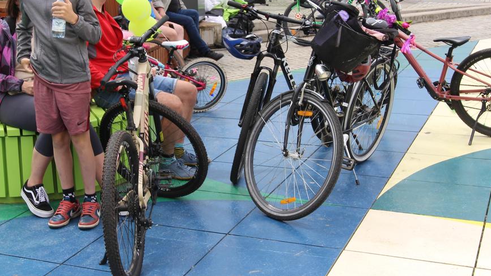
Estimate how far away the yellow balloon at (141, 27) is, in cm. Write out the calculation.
Endpoints: (128, 28), (157, 21)
Physical size ≈ 19.7 cm
Size in pixels = sqrt((157 - 128)^2 + (28 - 21)^2) = 30 px
Focal length ≈ 680 px
Depth = focal length * physical size / size in pixels = 680 * 19.7 / 30 = 446.5 cm
